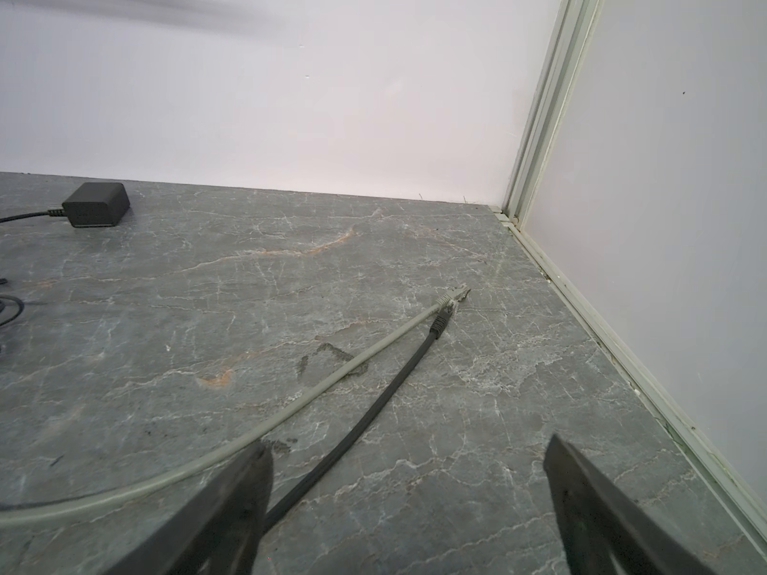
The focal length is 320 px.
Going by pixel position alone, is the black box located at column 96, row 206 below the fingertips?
No.
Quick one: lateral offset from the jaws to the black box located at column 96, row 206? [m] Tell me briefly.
Roughly 0.303 m to the left.
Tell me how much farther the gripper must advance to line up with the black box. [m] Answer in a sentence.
That'd be 0.252 m.
